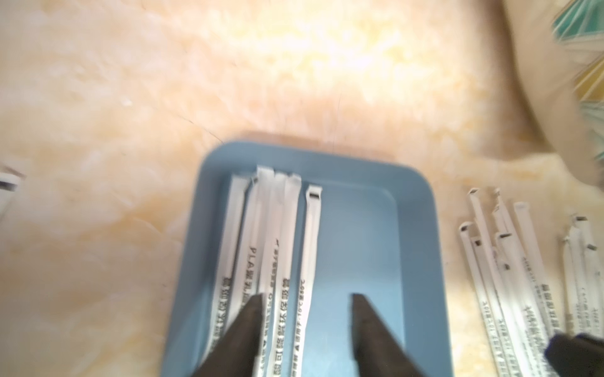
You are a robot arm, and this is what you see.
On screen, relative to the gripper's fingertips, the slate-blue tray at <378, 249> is higher.
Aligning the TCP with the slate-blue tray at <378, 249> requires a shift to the right.
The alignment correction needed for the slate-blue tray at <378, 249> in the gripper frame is 7 cm right and 5 cm down.
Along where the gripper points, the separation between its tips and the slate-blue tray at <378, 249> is 9 cm.
